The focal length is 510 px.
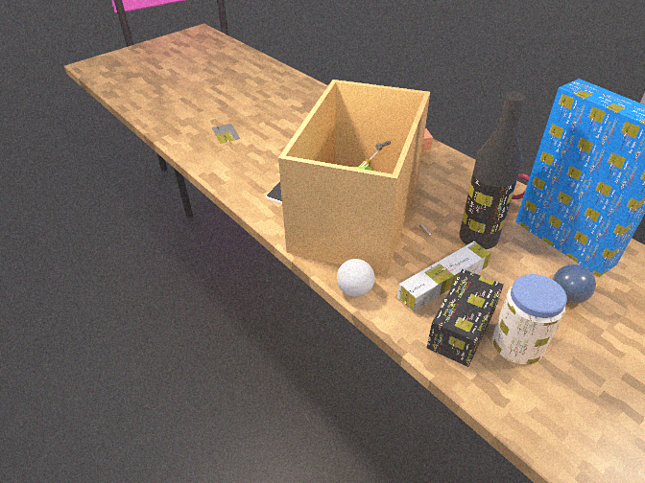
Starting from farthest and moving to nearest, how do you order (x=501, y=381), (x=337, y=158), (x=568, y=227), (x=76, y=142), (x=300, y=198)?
(x=76, y=142) → (x=337, y=158) → (x=568, y=227) → (x=300, y=198) → (x=501, y=381)

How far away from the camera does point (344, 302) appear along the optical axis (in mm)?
898

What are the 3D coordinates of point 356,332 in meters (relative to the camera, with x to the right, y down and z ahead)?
(0.109, 0.289, 1.627)

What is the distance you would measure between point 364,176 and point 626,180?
41.3 cm

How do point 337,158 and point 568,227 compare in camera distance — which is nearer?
point 568,227

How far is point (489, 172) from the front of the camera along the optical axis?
34.45 inches

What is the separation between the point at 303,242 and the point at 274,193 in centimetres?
20.7

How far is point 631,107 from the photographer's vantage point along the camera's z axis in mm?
792

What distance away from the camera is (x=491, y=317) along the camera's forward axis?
34.21 inches

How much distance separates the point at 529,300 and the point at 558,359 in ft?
0.491

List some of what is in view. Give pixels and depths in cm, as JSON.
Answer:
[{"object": "box", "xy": [464, 317], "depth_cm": 78.4}, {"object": "ball", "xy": [355, 277], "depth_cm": 86.2}, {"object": "bottle", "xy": [494, 178], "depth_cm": 87.8}]

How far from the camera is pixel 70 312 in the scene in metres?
1.699

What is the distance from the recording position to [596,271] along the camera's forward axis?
3.058 feet

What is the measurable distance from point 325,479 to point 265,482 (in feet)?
0.504

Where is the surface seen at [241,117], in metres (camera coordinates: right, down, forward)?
(-0.221, -0.339, 1.381)

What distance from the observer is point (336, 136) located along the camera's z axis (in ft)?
3.696

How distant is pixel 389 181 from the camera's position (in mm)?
802

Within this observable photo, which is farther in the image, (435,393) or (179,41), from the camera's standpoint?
(179,41)
